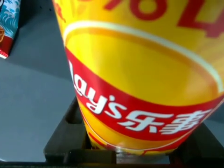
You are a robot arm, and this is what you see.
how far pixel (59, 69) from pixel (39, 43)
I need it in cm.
8.5 cm
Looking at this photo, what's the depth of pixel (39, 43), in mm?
306 mm
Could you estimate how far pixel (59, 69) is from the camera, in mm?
267 mm
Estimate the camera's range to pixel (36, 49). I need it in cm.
29.4 cm
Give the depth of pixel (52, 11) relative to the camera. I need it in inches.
13.9 in
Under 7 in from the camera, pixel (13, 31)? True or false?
false
